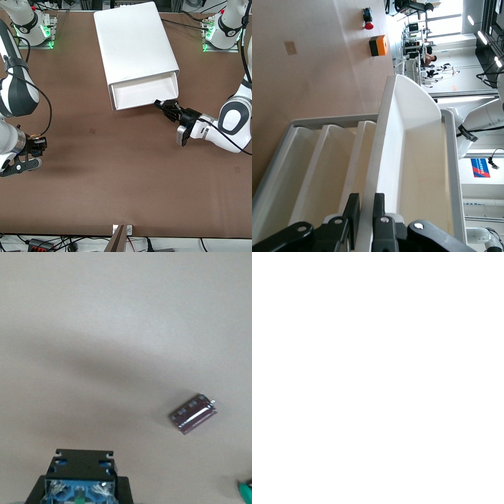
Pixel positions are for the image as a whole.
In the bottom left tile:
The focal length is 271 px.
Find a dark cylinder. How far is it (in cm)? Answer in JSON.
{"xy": [193, 414], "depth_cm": 33.6}
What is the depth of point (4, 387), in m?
0.366
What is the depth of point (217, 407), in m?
0.357
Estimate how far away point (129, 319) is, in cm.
34.0
